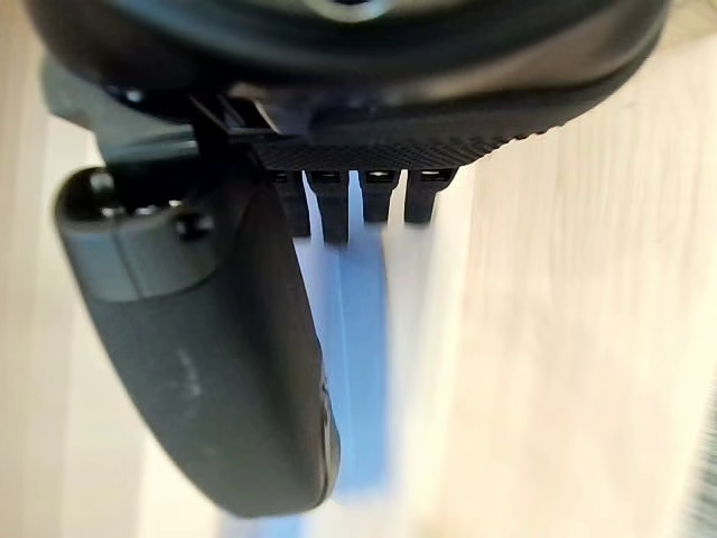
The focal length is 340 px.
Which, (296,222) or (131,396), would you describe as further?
(296,222)

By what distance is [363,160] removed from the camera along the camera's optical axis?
7.8cm

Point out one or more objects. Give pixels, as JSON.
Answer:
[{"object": "folder", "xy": [359, 369]}]

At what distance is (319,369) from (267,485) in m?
0.028

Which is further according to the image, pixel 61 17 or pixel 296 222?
pixel 296 222

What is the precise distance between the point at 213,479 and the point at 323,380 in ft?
0.117

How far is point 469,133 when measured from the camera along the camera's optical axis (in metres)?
0.065

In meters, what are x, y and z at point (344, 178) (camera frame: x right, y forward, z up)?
(-0.007, 0.112, 0.031)

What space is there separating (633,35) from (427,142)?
34 millimetres

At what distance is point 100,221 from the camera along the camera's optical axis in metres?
0.046

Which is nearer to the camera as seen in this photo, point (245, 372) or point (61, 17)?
point (61, 17)

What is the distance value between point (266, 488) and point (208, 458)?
0.057 ft

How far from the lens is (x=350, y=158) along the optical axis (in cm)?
7.6

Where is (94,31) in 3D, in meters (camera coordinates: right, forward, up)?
(-0.032, 0.039, 0.028)

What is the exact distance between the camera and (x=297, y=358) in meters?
0.072

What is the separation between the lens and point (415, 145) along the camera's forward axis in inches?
2.71

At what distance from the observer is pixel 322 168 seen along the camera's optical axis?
0.084m

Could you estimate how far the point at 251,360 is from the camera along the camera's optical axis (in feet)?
0.198
